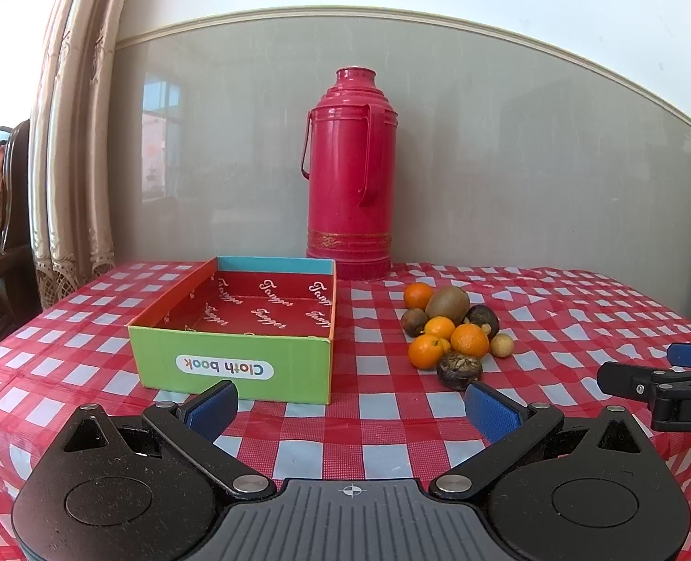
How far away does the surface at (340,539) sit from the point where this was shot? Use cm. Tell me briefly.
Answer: About 4.4 cm.
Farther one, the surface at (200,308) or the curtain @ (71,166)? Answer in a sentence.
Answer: I think the curtain @ (71,166).
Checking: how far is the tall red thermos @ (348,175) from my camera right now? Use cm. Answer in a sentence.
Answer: It's roughly 50.6 cm from the lens.
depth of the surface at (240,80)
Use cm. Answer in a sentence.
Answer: The camera is 59.4 cm from the surface at (240,80).
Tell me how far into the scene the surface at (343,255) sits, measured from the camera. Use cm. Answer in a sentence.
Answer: Its depth is about 54.2 cm.
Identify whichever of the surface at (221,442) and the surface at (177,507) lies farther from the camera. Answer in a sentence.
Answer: The farther one is the surface at (221,442).
